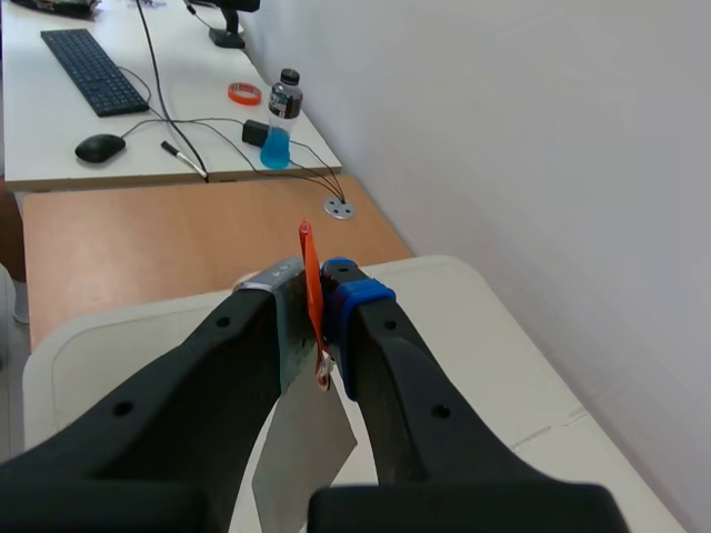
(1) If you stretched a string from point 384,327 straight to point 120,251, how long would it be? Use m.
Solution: It comes to 0.760 m.
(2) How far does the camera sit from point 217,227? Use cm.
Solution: Around 83.7 cm.
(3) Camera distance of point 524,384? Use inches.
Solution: It's about 20.4 in away.
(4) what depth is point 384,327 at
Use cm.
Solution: The depth is 9.0 cm.
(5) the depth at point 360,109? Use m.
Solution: Point 360,109 sits about 1.029 m away.
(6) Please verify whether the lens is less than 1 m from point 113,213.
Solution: Yes.
